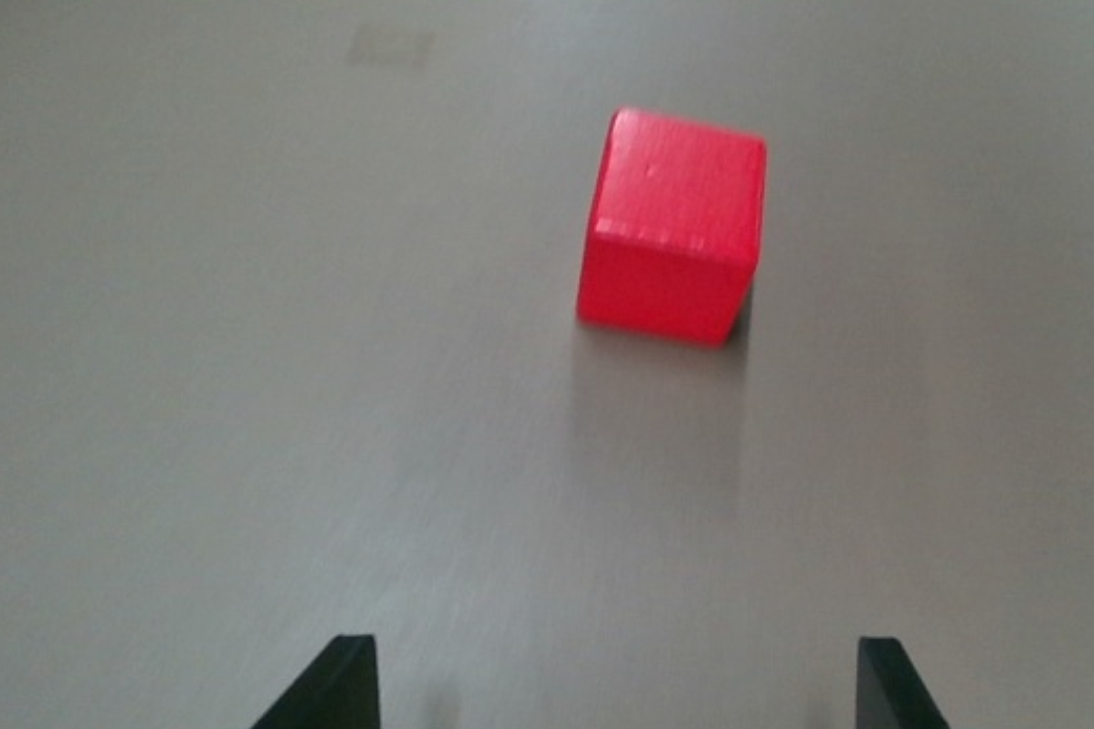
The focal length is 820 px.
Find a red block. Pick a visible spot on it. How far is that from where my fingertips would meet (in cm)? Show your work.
Where the fingertips would meet: at (619, 657), depth ≈ 16.4 cm
Red block: at (675, 215), depth ≈ 23.0 cm
Forward = object depth − fingertip depth = 23.0 − 16.4 = 6.6 cm
Right of the fingertips ≈ 1.2 cm
Down from the fingertips ≈ -10.0 cm
Total distance = √(forward² + right² + down²) = √(6.6² + 1.2² + (-10.0)²) = 12.0 cm
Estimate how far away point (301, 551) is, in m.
0.210
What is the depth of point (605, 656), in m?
0.210
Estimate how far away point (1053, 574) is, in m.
0.244
